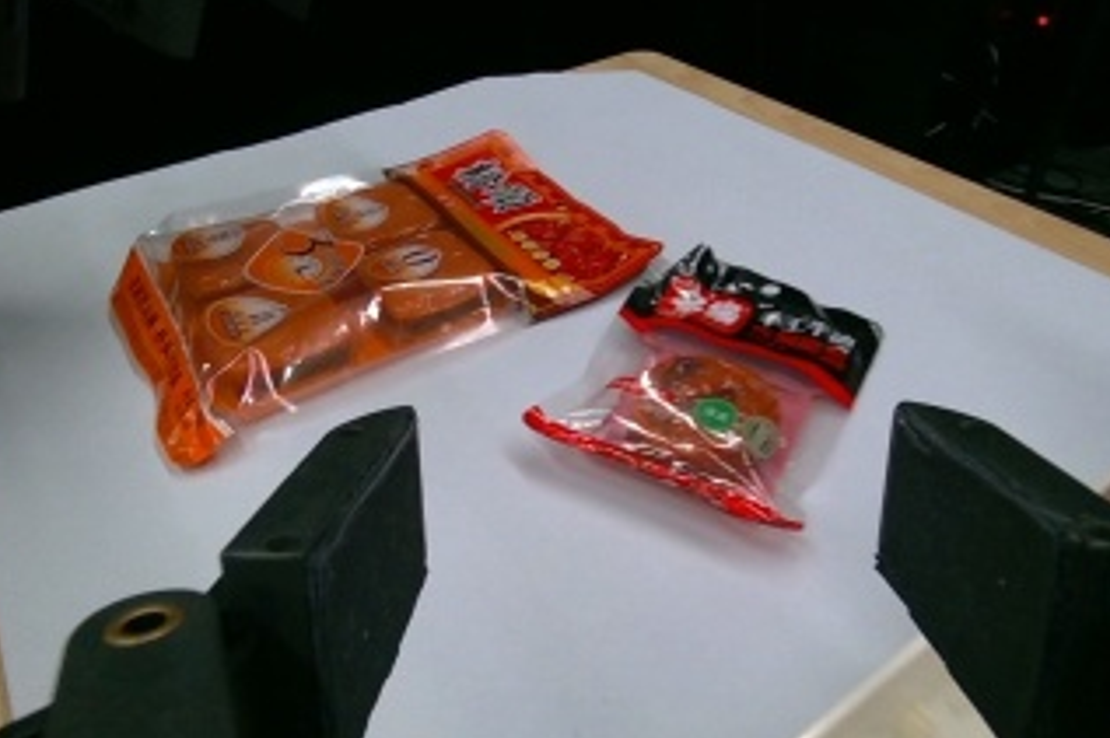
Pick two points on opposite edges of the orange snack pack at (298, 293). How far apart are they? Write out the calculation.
Actual size ~ 25.4 cm
Edge pixels: (136, 362), (556, 185)
Size in pixels = sqrt((556 - 136)**2 + (362 - 185)**2) = 456 px
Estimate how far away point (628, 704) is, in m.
0.238
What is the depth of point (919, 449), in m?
0.090
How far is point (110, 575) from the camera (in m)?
0.279
